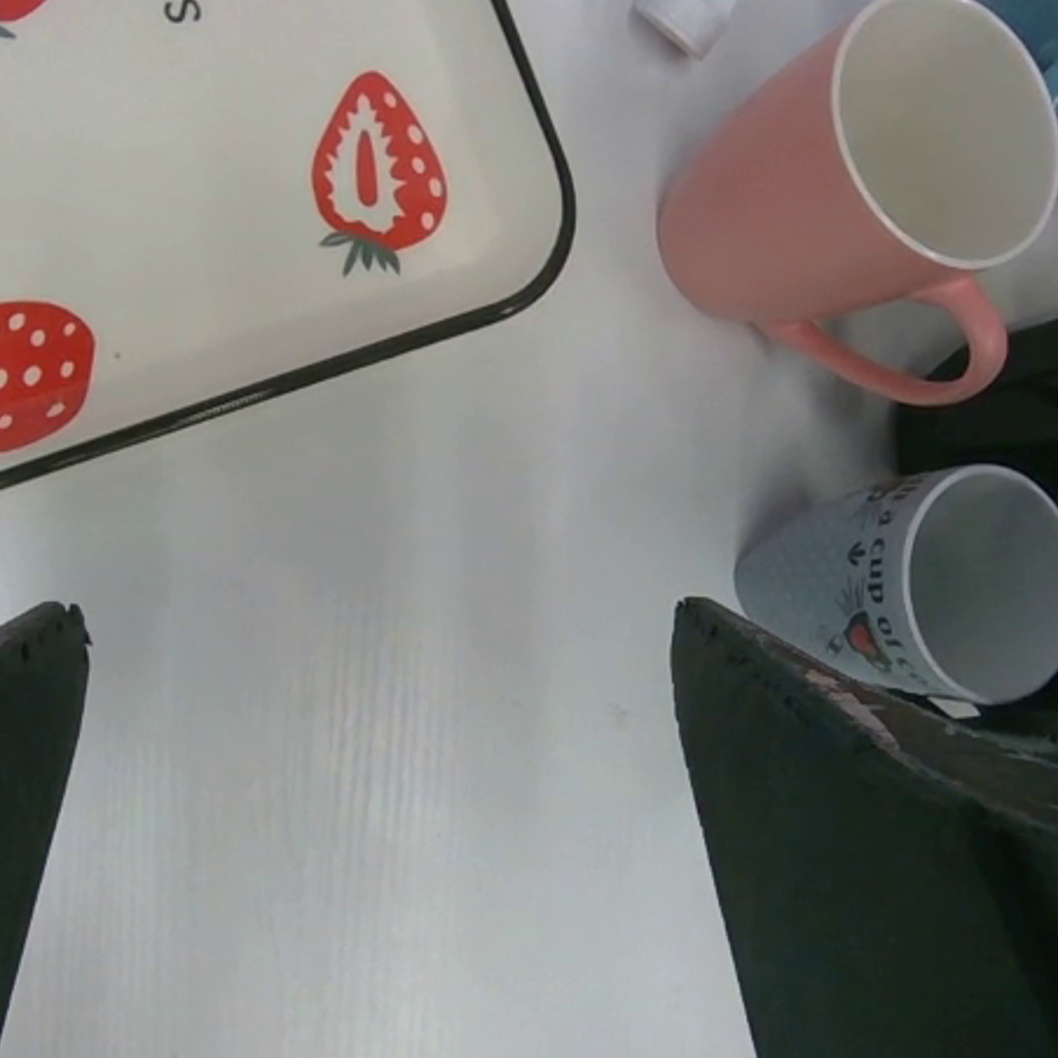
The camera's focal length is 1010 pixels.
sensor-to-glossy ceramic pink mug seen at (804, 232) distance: 29.2 centimeters.
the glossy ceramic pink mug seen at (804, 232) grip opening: 9.1 centimeters.
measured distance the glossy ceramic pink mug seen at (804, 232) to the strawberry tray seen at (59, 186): 21.9 centimeters.
